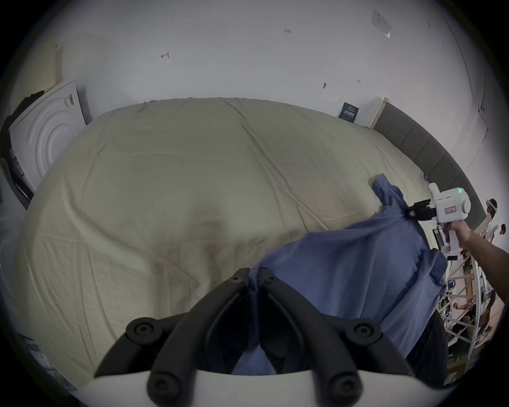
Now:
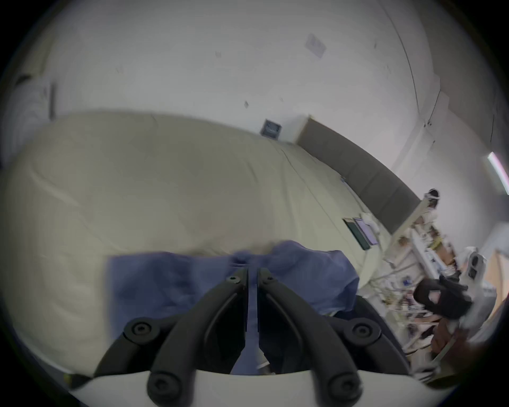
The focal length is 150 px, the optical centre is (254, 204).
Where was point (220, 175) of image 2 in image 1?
[354, 189]
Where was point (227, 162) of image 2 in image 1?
[348, 167]
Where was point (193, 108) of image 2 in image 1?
[268, 88]
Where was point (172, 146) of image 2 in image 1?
[282, 143]
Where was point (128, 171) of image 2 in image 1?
[255, 194]
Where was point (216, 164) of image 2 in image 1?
[341, 171]
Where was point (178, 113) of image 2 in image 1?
[250, 95]
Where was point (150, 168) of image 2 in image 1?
[283, 185]
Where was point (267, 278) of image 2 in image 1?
on the gripper
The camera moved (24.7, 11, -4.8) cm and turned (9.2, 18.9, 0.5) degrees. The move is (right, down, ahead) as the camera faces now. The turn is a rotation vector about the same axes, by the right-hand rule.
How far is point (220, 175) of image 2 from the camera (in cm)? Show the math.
In image 1: (354, 189)
Lens distortion: too large to triangulate
Estimated depth: about 45.9 cm
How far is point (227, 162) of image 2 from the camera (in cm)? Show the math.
In image 1: (348, 167)
Lens distortion: too large to triangulate
Estimated depth: about 55.0 cm
